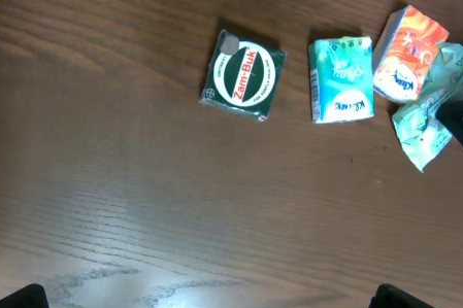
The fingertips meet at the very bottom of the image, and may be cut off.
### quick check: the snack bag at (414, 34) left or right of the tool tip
right

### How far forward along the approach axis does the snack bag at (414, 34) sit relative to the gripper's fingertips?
263 mm

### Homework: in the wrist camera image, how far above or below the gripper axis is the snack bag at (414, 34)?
64 mm up

